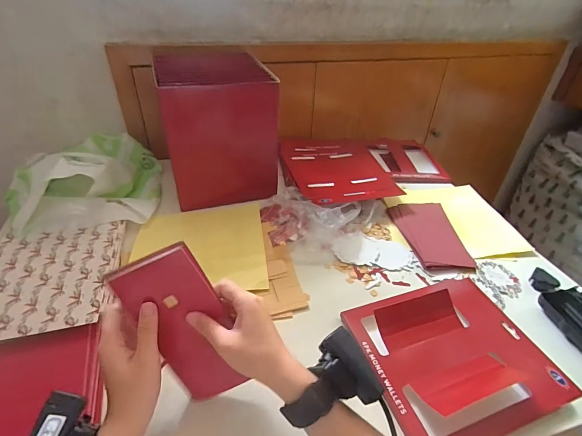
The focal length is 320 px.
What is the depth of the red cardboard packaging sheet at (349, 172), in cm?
76.7
